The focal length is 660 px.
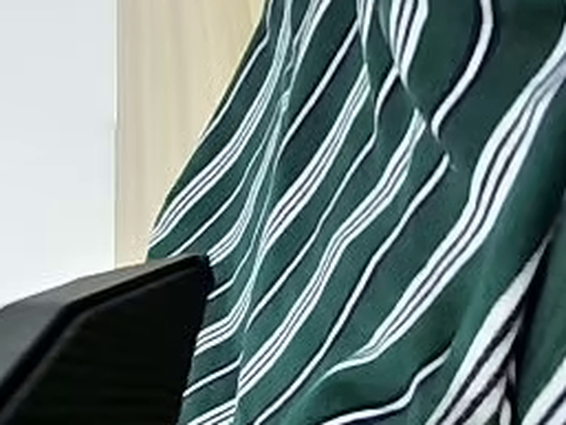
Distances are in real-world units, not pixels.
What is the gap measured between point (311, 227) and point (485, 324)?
0.388 feet

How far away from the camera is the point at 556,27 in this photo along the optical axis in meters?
0.098

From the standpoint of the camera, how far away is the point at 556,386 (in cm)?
10.1

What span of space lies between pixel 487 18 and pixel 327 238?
115 mm

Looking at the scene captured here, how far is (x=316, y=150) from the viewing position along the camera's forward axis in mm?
235

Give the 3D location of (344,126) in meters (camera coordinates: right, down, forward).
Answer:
(0.020, -0.028, 0.216)

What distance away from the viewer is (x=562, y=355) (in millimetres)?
99

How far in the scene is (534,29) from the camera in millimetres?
101

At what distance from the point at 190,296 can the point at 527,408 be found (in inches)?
2.33

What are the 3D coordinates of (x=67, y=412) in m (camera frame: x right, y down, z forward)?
(-0.020, 0.019, 0.071)

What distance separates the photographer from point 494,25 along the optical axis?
0.346ft

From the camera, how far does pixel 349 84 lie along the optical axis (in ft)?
0.718

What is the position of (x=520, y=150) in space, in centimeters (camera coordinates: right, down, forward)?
(3.8, -1.0, 10.3)

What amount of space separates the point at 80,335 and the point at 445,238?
8.6 cm

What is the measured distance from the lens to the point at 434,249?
0.473 feet

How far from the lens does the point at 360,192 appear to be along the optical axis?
192 millimetres
